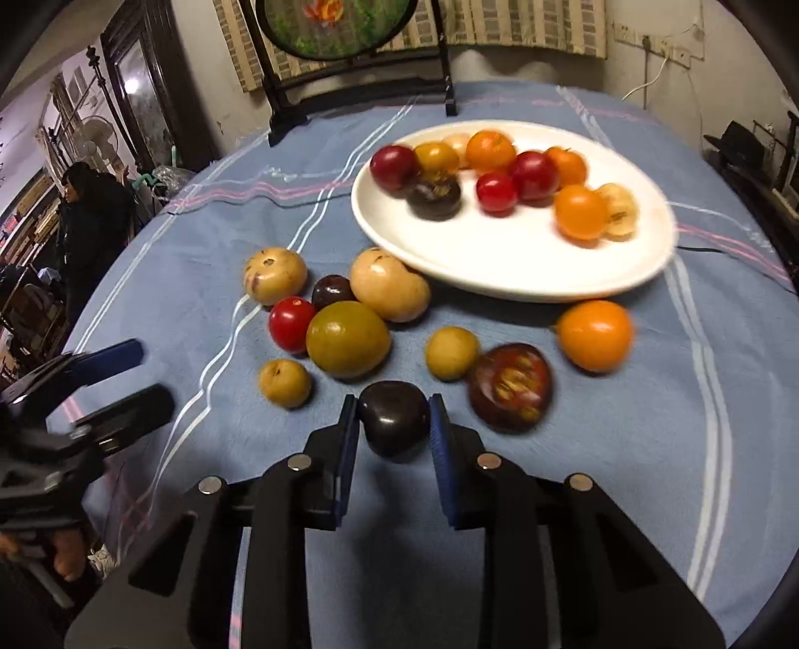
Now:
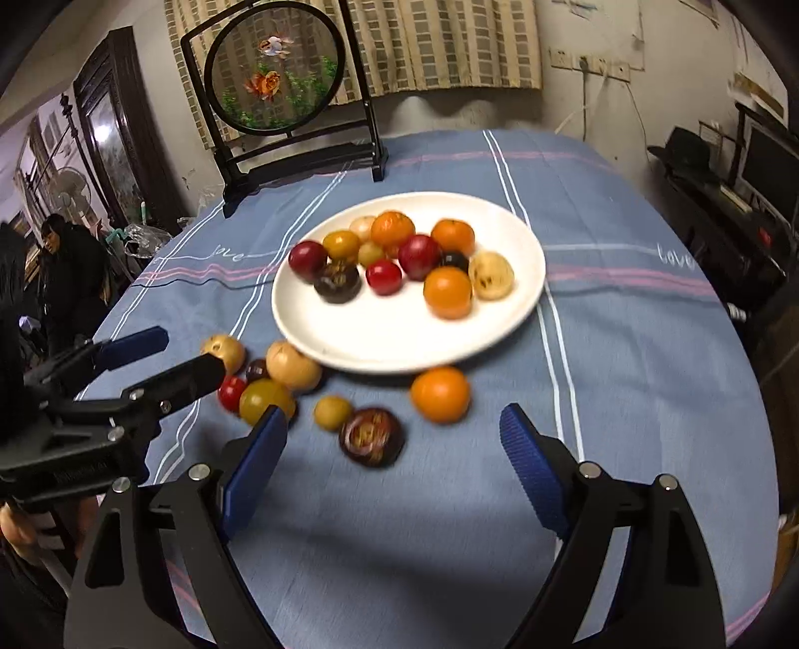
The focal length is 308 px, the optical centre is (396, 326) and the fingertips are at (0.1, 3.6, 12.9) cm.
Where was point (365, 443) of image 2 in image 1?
[513, 394]
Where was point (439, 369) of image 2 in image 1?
[597, 301]
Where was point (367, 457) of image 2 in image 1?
[517, 414]
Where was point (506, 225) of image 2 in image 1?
[620, 166]
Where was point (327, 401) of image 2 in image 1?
[450, 333]
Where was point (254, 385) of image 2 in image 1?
[330, 309]
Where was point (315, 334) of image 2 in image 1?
[414, 248]
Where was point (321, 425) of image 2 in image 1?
[438, 370]
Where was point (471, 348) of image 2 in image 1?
[626, 280]
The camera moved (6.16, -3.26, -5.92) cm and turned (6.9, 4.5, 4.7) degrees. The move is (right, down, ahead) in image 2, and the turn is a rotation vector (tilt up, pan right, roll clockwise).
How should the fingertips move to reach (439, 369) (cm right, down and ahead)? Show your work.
Match in image 1: (597, 301)
Lens distortion: too large to triangulate
Depth ≈ 19.3 cm
Right of the camera = (x - centre x) · depth / focal length = (439 - 396) · 19.3 / 308 = 2.7 cm
Down from the camera = (y - centre y) · depth / focal length = (369 - 326) · 19.3 / 308 = 2.7 cm
Offset = (right, down, depth) - fingertips = (2.7, 2.7, 19.3) - (0.1, 3.6, 12.9) = (2.6, -0.9, 6.4) cm
Would closing now pinch that exact spot? no
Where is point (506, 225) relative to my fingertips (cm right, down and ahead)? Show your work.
Match in image 1: (620, 166)
Lens distortion: too large to triangulate
Depth ≈ 29.0 cm
Right of the camera ≈ 11.4 cm
Down from the camera ≈ -10.4 cm
Offset = (right, down, depth) - fingertips = (11.4, -10.4, 29.0) - (0.1, 3.6, 12.9) = (11.3, -14.0, 16.1) cm
Would closing now pinch that exact spot? no
